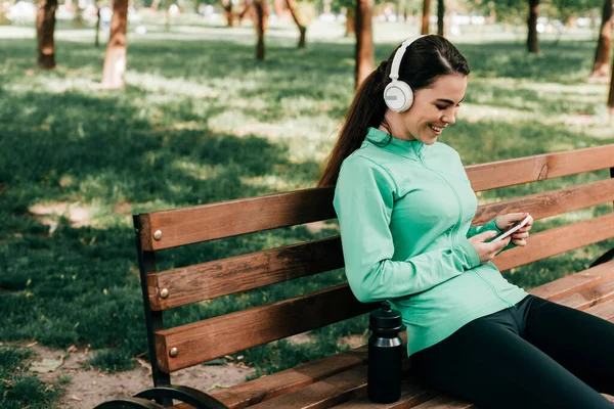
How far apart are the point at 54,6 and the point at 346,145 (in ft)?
57.5

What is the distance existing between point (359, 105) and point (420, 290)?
2.46ft

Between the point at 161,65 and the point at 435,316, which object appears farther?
the point at 161,65

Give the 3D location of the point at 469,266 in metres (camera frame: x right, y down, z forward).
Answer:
(0.56, 0.21, 2.72)

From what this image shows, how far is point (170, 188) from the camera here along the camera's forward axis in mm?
7781

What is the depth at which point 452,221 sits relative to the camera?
277 centimetres

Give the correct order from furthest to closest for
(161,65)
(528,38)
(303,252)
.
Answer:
(528,38)
(161,65)
(303,252)

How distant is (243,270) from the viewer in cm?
274

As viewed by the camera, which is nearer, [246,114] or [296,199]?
[296,199]

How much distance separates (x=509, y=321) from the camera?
2697 millimetres

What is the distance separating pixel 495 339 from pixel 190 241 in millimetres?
1021

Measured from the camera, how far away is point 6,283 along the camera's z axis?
5355 mm

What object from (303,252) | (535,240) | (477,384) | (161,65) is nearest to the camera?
(477,384)

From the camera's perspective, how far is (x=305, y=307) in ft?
9.70

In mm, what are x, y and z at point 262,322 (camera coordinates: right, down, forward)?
(-157, 417, 2797)

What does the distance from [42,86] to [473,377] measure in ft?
43.8

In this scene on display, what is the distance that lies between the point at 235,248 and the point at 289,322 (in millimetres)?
3405

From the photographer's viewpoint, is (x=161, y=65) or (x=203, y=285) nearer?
(x=203, y=285)

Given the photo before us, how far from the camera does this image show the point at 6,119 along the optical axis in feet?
34.3

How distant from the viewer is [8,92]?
1336 cm

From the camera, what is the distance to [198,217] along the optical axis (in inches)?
101

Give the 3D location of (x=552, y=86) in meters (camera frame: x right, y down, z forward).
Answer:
(5.70, -2.75, 18.44)

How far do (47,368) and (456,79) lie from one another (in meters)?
2.67
